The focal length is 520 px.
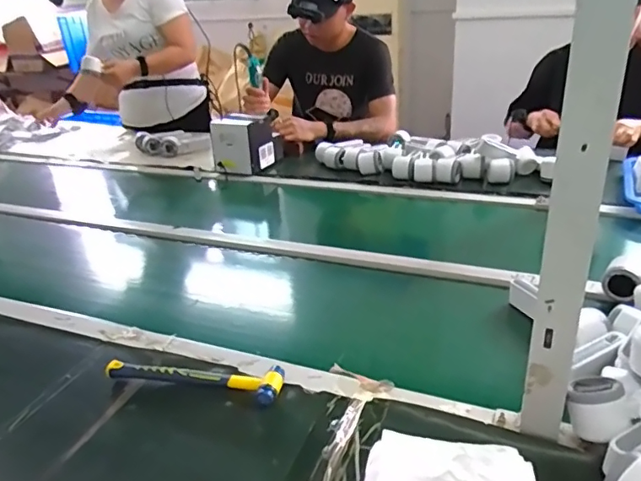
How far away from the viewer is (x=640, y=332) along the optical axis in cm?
57.3

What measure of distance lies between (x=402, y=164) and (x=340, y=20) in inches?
21.64

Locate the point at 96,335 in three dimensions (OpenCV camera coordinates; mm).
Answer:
(-355, 150, 824)

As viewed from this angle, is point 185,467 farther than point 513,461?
Yes

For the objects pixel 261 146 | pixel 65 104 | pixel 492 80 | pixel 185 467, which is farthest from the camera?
pixel 492 80

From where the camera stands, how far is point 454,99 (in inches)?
99.88

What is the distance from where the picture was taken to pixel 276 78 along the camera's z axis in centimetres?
179.3

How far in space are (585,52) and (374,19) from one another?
8.076 ft

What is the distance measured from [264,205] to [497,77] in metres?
1.497

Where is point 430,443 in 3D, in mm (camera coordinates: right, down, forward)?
(107, 197, 505)

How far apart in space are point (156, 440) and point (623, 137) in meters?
1.325

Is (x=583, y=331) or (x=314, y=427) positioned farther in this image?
(x=583, y=331)

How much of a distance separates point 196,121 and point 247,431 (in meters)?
1.636

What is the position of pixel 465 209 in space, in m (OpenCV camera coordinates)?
(0.374, -0.079, 1.336)

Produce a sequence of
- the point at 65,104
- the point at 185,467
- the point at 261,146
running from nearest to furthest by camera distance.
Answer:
the point at 185,467 < the point at 261,146 < the point at 65,104

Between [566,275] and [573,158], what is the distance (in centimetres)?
11.4

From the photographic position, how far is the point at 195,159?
5.792ft

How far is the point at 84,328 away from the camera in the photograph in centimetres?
84.2

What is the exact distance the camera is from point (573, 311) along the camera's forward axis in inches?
19.56

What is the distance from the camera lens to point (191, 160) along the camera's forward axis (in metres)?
1.753

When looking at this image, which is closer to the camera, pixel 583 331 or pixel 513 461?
pixel 513 461

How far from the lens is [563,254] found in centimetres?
47.4

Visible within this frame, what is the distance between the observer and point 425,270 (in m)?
0.971
